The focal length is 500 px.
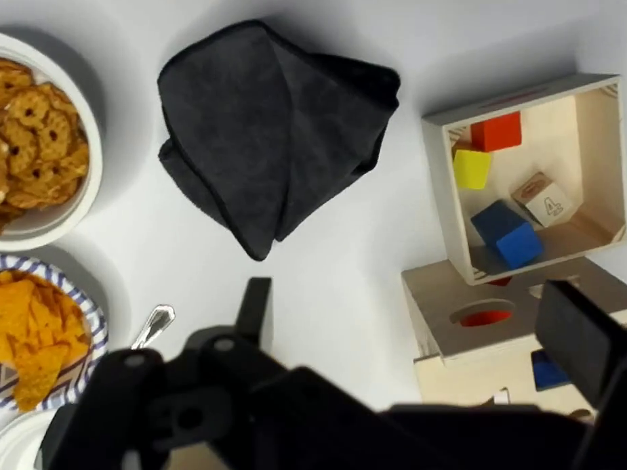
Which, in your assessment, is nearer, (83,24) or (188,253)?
(83,24)

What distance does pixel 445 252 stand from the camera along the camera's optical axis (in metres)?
0.46

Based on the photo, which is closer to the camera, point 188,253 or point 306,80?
point 306,80

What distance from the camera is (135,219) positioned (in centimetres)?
44.1

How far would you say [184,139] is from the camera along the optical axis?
39.0 cm

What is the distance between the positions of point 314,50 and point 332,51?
1.5cm

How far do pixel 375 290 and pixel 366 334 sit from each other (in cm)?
4.8

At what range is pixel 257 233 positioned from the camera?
0.41m

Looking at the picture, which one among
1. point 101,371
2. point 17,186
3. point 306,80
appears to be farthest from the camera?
point 17,186

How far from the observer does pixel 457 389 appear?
1.146 ft

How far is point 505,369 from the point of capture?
1.119 ft

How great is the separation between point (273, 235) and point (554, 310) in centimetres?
27.8

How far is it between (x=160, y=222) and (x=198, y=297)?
0.262 ft

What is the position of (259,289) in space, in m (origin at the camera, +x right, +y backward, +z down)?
(-0.016, -0.144, 0.016)

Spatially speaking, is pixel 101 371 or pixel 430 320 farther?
pixel 430 320

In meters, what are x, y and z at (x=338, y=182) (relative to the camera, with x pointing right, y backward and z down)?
(0.020, -0.392, -0.041)

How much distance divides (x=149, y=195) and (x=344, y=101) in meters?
0.19

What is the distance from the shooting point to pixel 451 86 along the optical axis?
1.347 feet

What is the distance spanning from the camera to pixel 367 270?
464mm

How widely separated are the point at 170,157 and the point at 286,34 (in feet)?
0.44

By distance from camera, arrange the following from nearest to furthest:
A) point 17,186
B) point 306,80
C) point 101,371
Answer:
point 101,371, point 306,80, point 17,186

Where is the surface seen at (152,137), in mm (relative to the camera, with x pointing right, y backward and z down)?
(-135, -417, -82)

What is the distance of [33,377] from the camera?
47.6 centimetres
